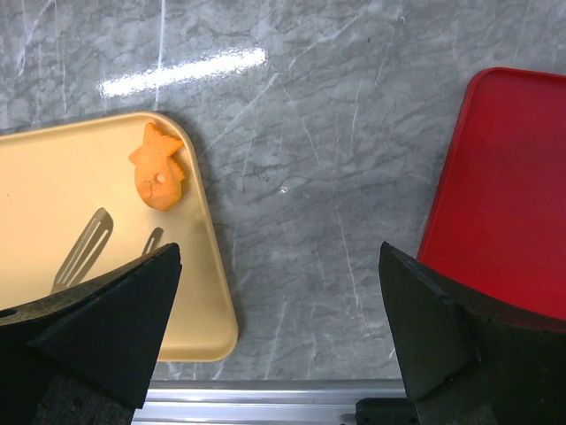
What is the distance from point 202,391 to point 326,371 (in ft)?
0.431

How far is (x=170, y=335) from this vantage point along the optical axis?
326 mm

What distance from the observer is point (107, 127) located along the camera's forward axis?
0.262 metres

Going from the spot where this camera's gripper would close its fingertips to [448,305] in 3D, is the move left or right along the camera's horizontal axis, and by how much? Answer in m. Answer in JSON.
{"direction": "right", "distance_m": 0.044}

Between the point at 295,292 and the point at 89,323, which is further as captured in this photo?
the point at 295,292

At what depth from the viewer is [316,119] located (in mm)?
239

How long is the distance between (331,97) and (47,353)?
0.209 m

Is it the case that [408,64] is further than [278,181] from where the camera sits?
No

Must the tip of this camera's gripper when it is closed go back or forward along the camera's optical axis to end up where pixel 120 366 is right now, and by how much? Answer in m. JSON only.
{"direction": "back", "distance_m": 0.050}

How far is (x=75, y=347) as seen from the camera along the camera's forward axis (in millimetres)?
79

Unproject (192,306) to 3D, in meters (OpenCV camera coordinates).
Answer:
(-0.087, 0.085, 0.309)

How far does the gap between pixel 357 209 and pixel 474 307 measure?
0.586 feet

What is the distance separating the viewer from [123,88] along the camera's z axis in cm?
25.3

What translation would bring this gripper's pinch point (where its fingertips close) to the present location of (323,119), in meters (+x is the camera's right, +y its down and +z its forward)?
(0.028, -0.081, 0.089)

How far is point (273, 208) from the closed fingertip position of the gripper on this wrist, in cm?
12.0

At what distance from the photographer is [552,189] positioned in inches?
8.99

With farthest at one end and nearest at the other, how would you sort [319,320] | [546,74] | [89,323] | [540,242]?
[319,320]
[540,242]
[546,74]
[89,323]

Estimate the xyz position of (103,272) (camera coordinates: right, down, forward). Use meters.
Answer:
(-0.169, 0.056, 0.313)

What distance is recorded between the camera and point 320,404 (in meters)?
0.327

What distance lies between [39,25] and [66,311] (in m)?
0.263

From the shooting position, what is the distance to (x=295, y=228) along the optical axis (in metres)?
0.270

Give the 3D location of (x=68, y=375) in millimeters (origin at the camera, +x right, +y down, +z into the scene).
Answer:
(-49, 37, 76)

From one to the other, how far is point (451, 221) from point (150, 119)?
0.750ft

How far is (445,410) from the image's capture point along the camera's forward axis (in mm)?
86

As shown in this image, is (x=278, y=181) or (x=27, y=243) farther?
(x=27, y=243)

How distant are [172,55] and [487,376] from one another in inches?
9.94

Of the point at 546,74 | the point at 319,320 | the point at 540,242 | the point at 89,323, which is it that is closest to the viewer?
the point at 89,323
